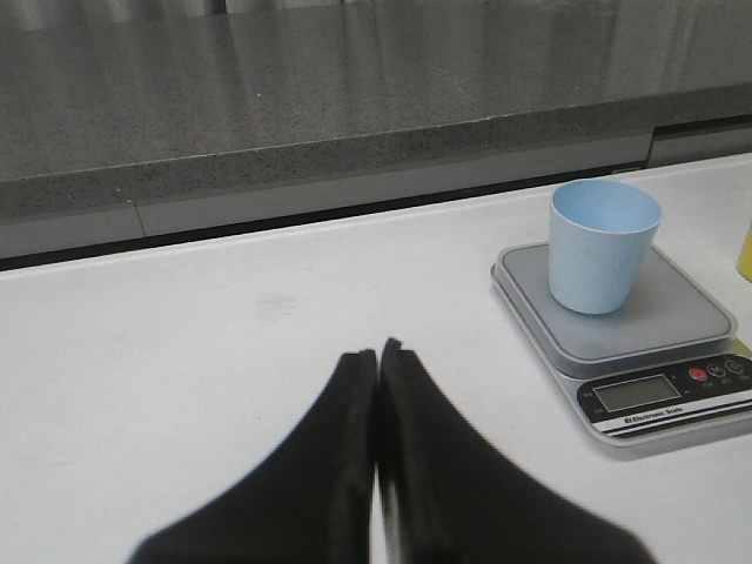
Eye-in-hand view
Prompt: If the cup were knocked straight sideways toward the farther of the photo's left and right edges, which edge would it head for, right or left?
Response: left

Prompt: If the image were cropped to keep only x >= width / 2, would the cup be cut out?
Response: no

